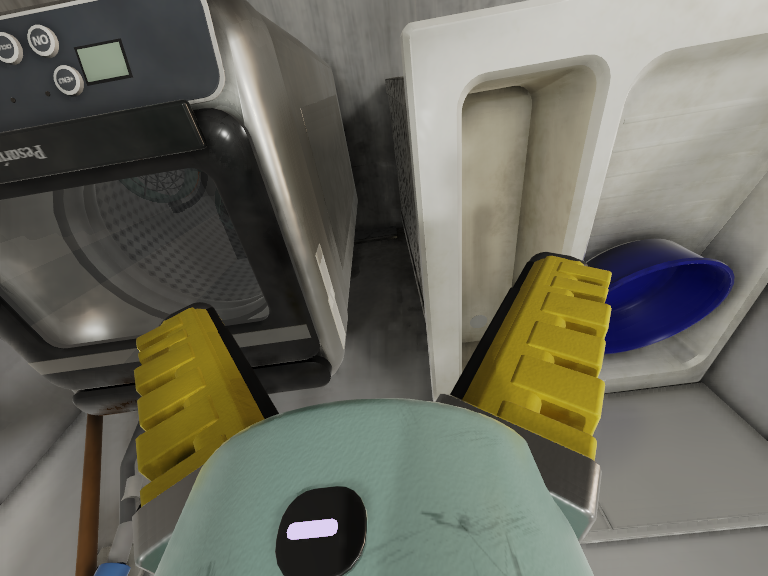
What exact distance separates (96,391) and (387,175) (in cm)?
100.0

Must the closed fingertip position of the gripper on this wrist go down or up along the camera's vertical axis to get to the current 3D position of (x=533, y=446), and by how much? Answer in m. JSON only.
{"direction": "down", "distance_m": 0.018}

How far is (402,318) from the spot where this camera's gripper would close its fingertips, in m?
0.672

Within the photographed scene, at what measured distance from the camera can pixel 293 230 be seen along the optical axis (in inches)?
14.36

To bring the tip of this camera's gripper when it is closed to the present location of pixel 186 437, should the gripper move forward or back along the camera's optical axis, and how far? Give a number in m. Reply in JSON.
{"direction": "back", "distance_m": 0.054}

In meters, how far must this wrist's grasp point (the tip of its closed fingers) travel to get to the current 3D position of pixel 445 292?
0.288

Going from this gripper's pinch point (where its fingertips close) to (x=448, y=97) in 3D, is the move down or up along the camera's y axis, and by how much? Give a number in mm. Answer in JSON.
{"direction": "up", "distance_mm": 180}

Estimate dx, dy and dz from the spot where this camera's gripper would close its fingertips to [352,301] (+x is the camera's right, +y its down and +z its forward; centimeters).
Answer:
(-8.7, 3.1, 76.0)

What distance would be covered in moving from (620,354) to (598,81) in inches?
18.07

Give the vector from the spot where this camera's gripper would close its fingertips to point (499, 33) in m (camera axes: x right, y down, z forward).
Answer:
(0.099, -0.217, 0.130)

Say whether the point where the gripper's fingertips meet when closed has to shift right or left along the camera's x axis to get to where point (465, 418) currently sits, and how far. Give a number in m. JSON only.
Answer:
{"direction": "right", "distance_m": 0.017}

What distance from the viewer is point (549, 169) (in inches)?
14.54

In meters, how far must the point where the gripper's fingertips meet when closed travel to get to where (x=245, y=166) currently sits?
0.259

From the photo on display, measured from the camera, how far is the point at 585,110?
0.296m

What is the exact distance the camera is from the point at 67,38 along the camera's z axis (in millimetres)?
272

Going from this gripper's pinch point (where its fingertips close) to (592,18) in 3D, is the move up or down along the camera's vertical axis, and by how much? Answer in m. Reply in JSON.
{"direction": "up", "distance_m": 0.227}

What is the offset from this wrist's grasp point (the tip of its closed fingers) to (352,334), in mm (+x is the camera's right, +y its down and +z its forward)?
(-75, 109, 644)

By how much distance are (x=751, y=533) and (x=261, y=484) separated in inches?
24.73

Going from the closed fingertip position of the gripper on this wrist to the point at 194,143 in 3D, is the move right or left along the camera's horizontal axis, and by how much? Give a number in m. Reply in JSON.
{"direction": "left", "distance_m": 0.170}

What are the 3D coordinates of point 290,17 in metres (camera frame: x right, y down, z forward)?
(-0.271, -0.785, 0.878)
